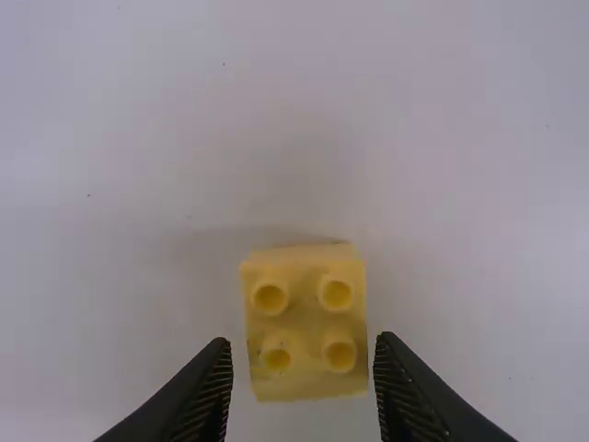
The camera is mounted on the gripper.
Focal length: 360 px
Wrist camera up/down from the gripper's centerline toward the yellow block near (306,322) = Up
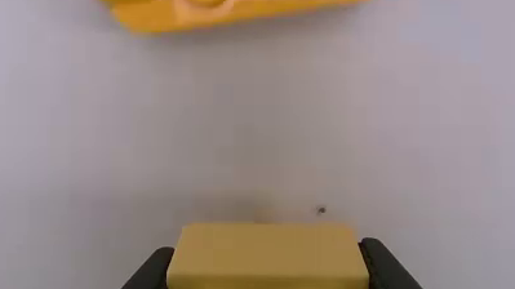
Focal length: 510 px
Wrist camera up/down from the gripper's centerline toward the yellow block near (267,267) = Up
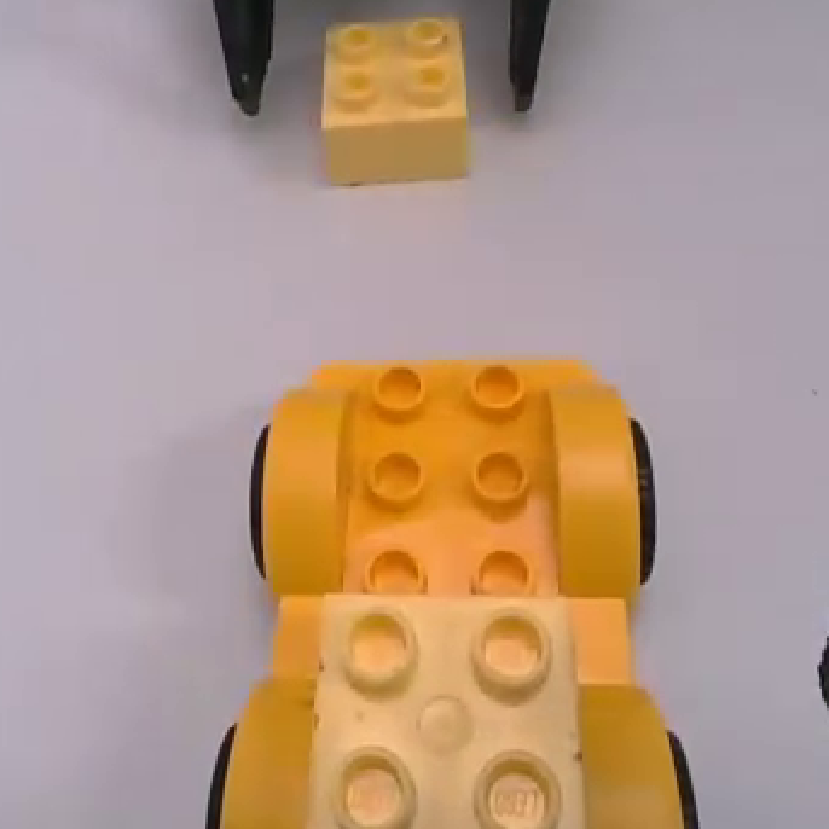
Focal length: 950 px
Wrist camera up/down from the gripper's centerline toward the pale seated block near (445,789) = Down
